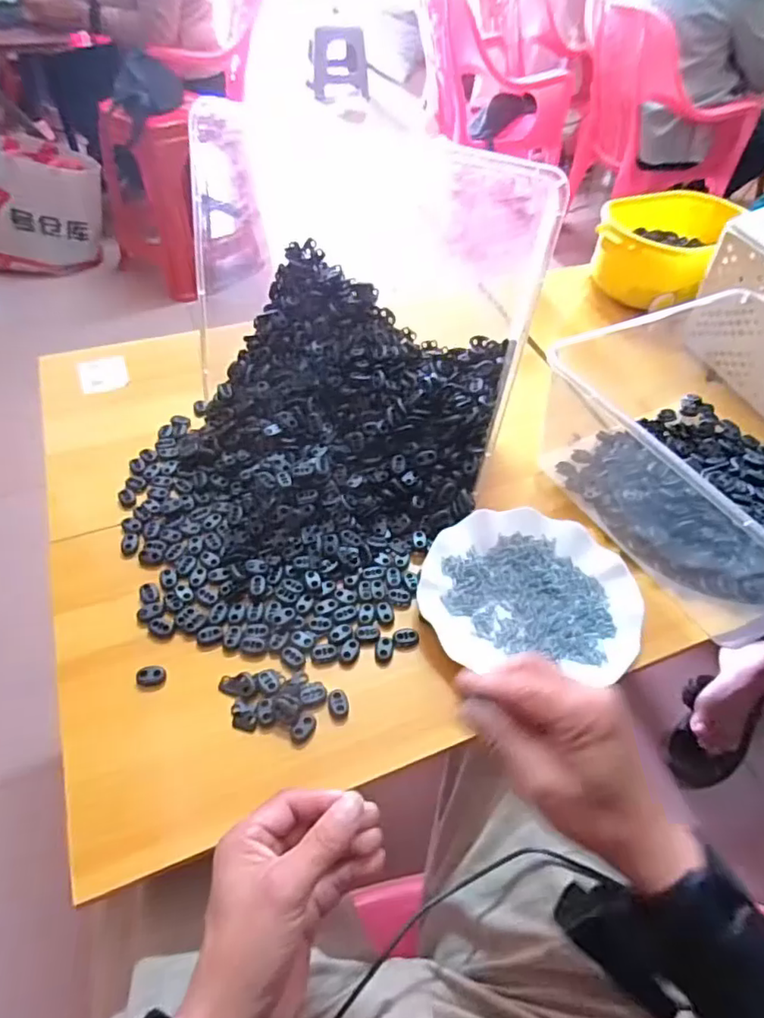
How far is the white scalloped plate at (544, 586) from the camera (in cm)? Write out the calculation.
Edge pixels: (415, 597), (642, 597)
Actual span: about 19.9 cm
Span in the image = 642 - 415 = 227 px
Focal length: about 580 px
Distance = focal length * actual span / span in the image = 580 * 19.9 / 227 = 50.8 cm
